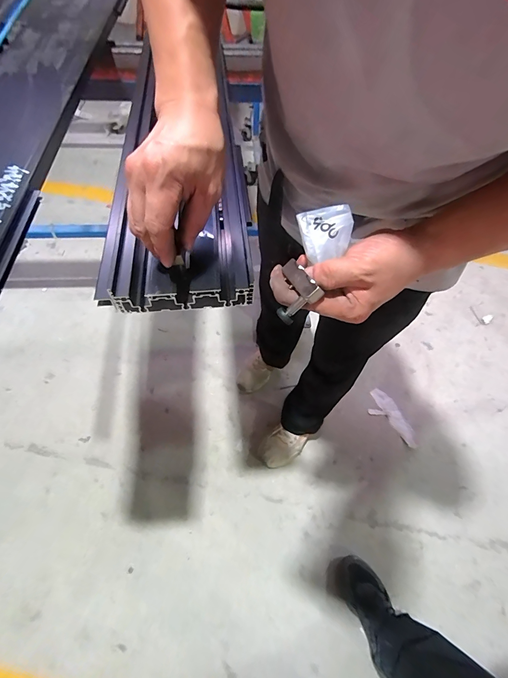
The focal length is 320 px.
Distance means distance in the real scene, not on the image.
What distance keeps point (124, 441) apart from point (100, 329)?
52.4 centimetres

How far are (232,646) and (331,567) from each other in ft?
1.102

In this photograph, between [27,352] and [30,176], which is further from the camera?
[27,352]

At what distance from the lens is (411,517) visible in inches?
40.76

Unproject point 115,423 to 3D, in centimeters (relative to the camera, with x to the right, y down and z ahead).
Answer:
(-49.1, 29.7, 113.8)

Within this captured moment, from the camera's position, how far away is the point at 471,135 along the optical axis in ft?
0.750

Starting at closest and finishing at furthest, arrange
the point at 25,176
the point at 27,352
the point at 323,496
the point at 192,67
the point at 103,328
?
the point at 192,67 → the point at 25,176 → the point at 323,496 → the point at 27,352 → the point at 103,328

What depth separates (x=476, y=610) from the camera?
0.881 metres

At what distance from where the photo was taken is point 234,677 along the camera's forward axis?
822mm

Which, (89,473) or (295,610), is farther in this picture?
(89,473)

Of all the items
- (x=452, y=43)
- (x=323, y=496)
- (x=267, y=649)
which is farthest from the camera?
(x=323, y=496)

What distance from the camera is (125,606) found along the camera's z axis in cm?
87.2

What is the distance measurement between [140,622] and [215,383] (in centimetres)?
71.8

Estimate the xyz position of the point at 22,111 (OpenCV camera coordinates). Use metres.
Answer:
(-0.351, -0.344, 0.489)

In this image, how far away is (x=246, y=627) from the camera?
2.884 feet

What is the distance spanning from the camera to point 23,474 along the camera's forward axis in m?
1.055

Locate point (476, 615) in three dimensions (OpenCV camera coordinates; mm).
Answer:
(614, 762, 889)

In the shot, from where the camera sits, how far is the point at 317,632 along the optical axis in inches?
34.11

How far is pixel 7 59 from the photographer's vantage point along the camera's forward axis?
23.26 inches

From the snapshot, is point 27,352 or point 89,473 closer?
point 89,473

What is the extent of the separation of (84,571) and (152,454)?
343mm

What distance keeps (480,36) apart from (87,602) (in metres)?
1.240

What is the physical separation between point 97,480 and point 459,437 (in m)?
1.289
